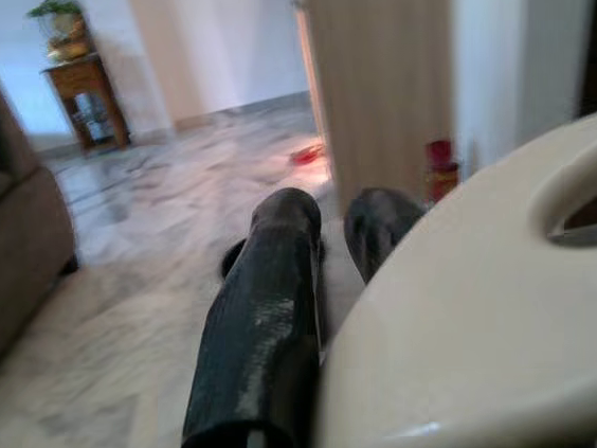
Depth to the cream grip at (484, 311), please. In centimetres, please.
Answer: 6.7
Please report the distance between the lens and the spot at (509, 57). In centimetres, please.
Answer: 97.9
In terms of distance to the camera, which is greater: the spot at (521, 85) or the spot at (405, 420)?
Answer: spot at (521, 85)
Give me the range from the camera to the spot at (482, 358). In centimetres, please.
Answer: 6.3
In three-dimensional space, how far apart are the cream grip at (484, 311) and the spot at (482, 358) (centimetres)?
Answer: 0.8
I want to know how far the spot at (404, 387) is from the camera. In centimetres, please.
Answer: 6.9
